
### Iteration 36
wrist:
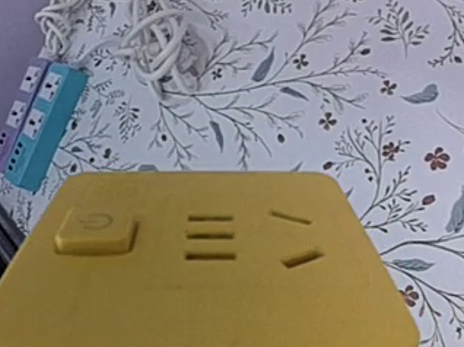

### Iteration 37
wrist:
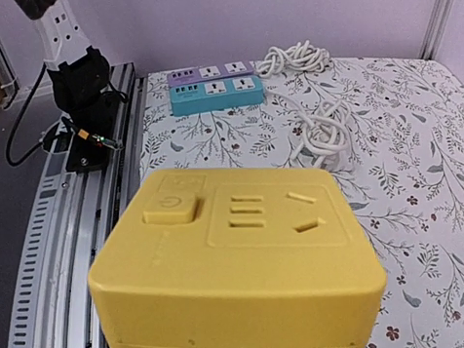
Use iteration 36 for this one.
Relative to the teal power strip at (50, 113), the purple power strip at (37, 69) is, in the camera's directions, 1 in left, 3 in up and 2 in forward.
